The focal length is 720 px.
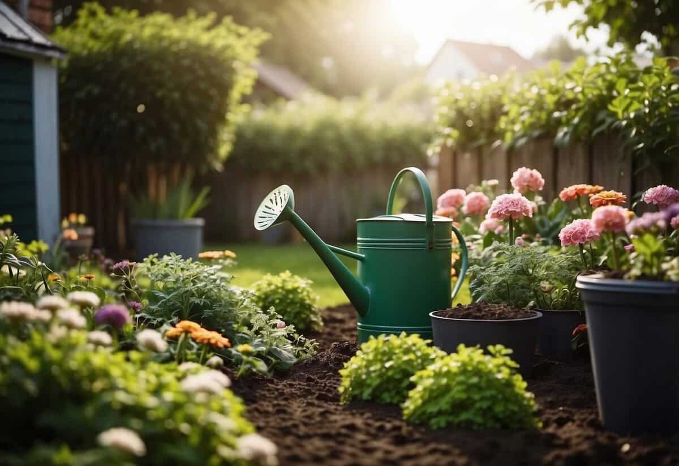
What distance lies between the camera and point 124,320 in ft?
7.22

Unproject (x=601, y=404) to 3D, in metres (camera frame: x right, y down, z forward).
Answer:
(0.81, 0.53, 2.20)

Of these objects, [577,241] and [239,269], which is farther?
[239,269]

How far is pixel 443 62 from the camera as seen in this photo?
24984 mm

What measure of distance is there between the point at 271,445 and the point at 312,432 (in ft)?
1.61

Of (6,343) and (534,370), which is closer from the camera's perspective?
(6,343)

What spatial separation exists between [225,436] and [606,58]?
357 cm

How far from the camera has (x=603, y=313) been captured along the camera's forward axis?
2.11 metres

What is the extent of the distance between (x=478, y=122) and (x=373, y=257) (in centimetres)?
265

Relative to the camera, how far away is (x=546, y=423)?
7.34 ft

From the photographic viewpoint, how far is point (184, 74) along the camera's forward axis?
25.1 feet

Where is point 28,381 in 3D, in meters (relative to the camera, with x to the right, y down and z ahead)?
(-0.70, 0.33, 1.61)

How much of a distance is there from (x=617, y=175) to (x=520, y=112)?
0.87 meters

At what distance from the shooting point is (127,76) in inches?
298

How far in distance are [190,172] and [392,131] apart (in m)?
4.27

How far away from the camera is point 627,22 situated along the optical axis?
496cm

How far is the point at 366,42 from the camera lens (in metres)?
26.9

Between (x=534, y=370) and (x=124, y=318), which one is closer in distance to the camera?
(x=124, y=318)

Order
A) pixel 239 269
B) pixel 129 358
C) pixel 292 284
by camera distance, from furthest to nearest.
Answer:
pixel 239 269
pixel 292 284
pixel 129 358

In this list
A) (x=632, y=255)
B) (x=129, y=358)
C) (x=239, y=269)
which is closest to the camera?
(x=632, y=255)

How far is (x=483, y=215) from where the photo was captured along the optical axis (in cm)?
464

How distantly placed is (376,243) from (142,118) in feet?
16.9

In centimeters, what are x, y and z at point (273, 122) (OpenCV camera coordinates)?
(-105, -175, 1132)
